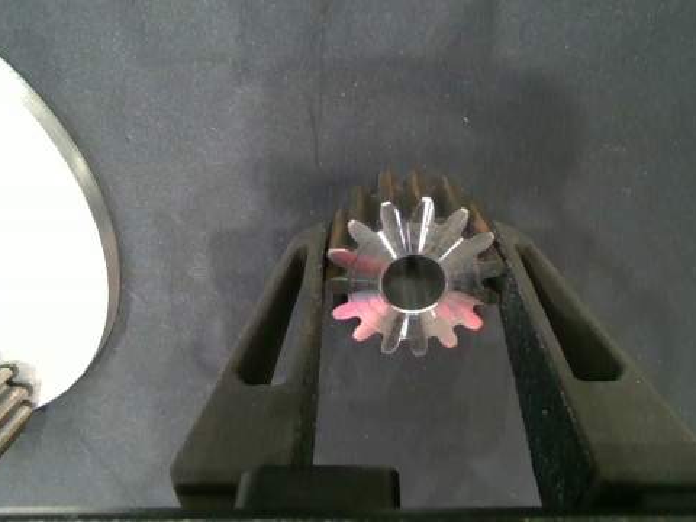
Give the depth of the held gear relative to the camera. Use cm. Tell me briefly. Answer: About 11.1 cm.
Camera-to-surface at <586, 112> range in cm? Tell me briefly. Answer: 11.4 cm.
